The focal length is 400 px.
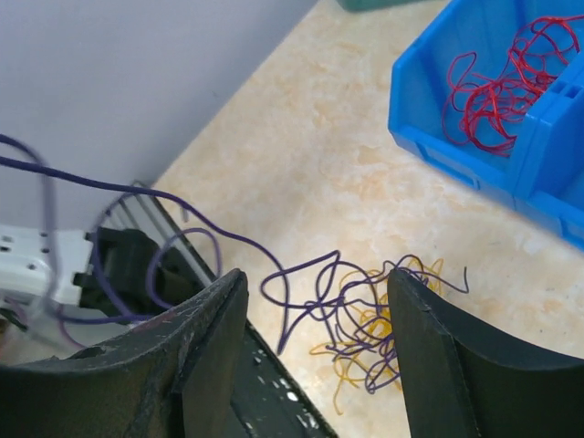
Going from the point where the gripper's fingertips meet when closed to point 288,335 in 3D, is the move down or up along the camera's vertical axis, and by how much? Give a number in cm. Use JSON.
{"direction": "down", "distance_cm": 10.5}

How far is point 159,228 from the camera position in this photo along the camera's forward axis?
640 millimetres

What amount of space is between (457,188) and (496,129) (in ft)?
0.238

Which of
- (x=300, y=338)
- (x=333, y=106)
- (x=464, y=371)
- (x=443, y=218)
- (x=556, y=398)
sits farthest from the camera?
(x=333, y=106)

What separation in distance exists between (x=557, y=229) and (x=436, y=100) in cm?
18.8

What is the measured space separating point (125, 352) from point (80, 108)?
0.656m

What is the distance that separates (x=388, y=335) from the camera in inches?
14.61

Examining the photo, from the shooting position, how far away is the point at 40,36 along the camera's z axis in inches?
22.20

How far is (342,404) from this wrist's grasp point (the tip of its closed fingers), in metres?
0.268

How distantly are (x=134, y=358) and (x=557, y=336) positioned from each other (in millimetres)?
336

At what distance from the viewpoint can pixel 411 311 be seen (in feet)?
0.356

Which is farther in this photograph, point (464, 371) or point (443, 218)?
point (443, 218)

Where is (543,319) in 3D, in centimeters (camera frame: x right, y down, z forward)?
(20.8, 8.4, 30.5)

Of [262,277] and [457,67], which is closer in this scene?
[457,67]

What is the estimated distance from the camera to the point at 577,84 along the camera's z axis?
0.864 ft

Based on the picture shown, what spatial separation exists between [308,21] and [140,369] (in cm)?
72.5

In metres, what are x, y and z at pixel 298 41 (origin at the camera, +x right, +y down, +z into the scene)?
(0.013, -0.304, 0.678)

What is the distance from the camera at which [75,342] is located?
609mm

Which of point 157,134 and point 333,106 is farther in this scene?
point 157,134

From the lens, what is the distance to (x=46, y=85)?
59.5 cm

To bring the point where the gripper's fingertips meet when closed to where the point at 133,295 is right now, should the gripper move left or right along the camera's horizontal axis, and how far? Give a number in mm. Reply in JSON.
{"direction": "left", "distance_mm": 171}

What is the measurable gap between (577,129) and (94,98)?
64.1 centimetres

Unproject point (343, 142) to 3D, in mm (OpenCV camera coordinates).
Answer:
(69, -100, 516)

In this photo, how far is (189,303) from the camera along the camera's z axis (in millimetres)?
111

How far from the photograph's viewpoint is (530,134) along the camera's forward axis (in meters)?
0.276

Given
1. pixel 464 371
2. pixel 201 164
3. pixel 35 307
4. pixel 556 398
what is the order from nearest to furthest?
pixel 556 398
pixel 464 371
pixel 201 164
pixel 35 307

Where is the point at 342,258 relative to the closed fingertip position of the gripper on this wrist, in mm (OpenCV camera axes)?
(47, 23, 288)
